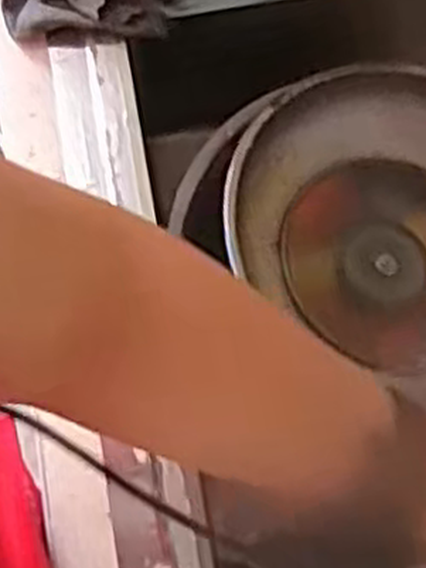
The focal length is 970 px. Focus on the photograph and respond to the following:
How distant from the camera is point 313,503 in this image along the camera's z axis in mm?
445

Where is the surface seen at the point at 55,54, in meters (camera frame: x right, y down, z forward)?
(-0.113, -0.165, 0.683)

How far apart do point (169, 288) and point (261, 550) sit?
136 millimetres

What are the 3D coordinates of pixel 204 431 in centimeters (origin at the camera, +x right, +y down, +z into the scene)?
(-0.4, 6.1, 41.8)

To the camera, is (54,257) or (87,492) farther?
(87,492)

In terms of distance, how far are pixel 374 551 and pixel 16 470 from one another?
0.551 ft

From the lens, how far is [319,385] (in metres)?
0.419

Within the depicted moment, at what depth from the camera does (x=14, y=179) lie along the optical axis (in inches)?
14.10

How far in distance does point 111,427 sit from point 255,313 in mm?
77

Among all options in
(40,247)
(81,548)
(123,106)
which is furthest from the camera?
(123,106)

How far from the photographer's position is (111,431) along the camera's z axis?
417 millimetres

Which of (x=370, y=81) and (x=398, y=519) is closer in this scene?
(x=398, y=519)

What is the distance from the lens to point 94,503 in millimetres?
592

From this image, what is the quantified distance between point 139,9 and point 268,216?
185mm

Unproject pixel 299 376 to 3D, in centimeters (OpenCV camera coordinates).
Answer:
(3.5, 3.8, 41.6)

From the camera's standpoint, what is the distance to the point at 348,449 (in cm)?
43.1

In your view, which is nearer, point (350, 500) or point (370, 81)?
point (350, 500)

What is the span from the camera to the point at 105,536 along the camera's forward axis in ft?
1.944

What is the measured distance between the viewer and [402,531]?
1.421 feet

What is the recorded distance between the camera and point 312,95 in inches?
27.85

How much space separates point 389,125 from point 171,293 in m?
0.365

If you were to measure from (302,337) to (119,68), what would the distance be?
13.09 inches

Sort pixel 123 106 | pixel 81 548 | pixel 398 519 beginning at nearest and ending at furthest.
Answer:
1. pixel 398 519
2. pixel 81 548
3. pixel 123 106
